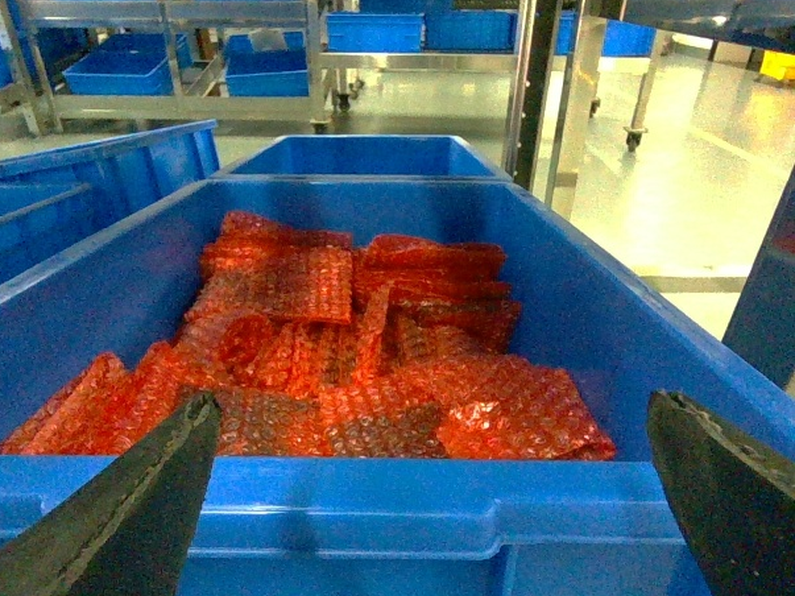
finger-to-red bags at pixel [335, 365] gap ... 11.4 in.
